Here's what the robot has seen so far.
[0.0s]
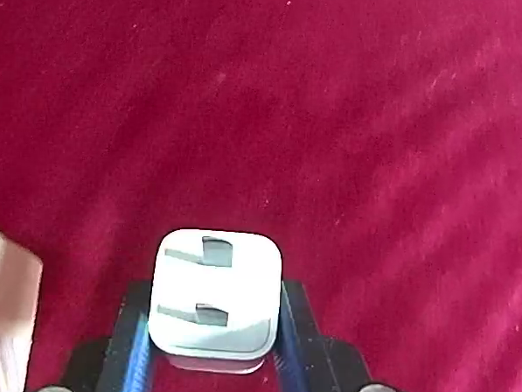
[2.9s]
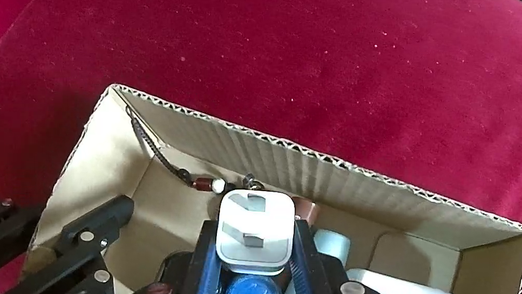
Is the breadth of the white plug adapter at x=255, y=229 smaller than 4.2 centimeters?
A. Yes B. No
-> A
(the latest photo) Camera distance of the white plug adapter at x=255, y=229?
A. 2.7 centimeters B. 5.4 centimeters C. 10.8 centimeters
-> C
